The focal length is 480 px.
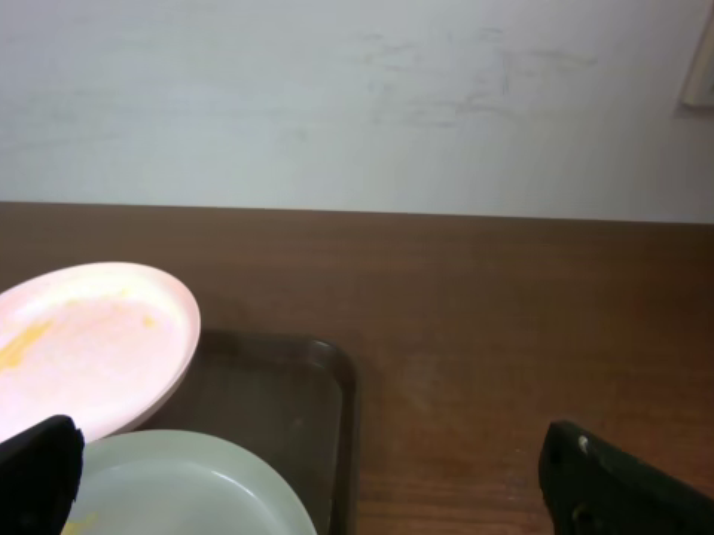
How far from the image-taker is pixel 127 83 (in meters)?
0.56

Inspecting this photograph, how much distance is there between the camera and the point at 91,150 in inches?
23.49

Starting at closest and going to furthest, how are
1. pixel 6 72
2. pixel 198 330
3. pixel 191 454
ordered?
pixel 191 454, pixel 198 330, pixel 6 72

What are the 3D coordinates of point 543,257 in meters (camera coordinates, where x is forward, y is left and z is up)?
(0.546, -0.201, 0.011)

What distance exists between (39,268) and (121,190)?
0.600 feet

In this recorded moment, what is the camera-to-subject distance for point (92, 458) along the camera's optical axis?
262mm

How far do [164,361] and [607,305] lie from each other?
0.39 meters

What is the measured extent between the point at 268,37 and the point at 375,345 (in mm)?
371

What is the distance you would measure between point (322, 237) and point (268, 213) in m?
0.10

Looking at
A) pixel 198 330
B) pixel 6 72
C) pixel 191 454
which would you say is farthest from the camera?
pixel 6 72

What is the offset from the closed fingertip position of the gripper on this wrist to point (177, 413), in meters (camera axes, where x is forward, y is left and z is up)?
(0.221, 0.111, -0.065)

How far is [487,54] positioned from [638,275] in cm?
28.5

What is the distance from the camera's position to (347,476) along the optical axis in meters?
0.28

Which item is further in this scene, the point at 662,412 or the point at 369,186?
the point at 369,186

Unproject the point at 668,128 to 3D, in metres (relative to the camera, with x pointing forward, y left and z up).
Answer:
(0.591, -0.357, 0.161)

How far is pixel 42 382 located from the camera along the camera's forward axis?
328 millimetres

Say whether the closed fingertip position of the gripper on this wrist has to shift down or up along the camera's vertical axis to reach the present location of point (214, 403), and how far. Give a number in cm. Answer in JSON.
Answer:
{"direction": "down", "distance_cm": 6.0}

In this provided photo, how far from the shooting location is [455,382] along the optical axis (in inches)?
14.32

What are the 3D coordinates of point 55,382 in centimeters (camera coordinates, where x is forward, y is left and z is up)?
(32.9, 21.9, -8.4)

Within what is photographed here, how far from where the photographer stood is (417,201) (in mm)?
633

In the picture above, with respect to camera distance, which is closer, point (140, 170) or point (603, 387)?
point (603, 387)

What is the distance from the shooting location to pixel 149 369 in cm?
33.7

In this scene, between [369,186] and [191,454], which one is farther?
[369,186]

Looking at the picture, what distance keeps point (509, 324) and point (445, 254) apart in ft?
0.43

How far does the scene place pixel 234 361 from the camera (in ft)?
1.20

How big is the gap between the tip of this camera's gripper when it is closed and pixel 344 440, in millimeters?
223

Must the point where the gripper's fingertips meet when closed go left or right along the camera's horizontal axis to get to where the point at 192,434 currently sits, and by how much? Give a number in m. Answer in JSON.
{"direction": "left", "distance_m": 0.087}
